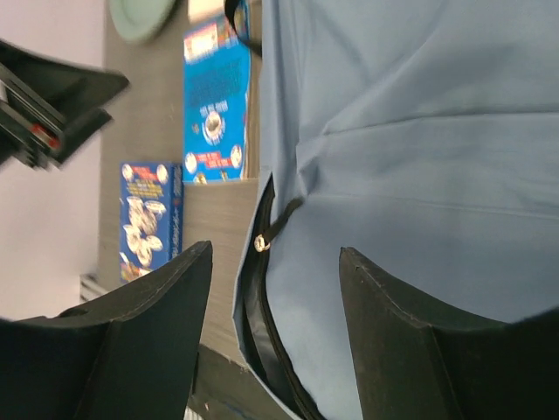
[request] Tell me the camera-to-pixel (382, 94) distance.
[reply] 9.1 inches.
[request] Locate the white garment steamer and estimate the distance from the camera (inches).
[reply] I can't answer that: there isn't a white garment steamer in the photo.
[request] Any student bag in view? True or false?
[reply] True.
